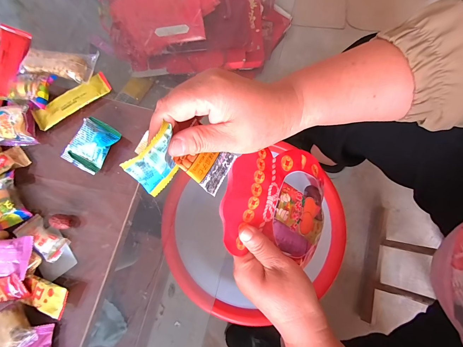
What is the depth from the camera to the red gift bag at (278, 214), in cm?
29.5
